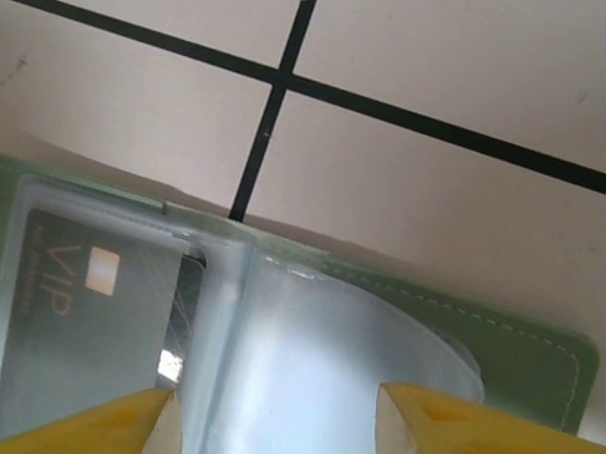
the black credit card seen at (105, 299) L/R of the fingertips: left
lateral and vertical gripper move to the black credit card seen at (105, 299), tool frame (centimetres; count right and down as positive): -4.6, 2.3
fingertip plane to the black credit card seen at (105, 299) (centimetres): 6.3
